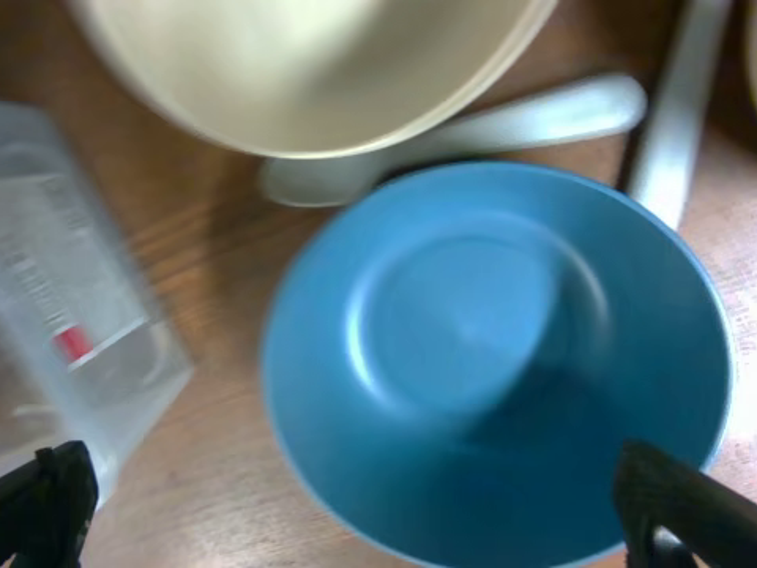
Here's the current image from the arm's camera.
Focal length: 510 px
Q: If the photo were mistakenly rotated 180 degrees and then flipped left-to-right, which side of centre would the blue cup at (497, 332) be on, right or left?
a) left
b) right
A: b) right
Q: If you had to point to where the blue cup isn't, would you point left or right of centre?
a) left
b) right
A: a) left
